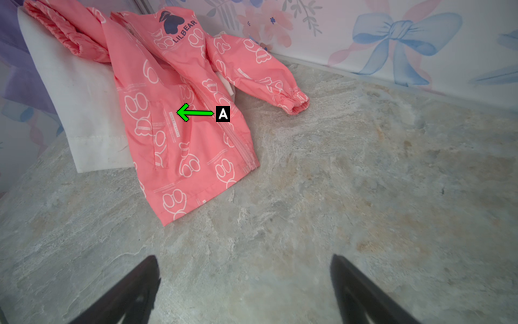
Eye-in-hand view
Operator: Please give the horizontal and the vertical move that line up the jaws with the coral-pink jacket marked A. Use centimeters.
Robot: Left 11.5 cm, up 1.4 cm.
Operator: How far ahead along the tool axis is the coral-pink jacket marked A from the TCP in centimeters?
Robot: 27.5 cm.
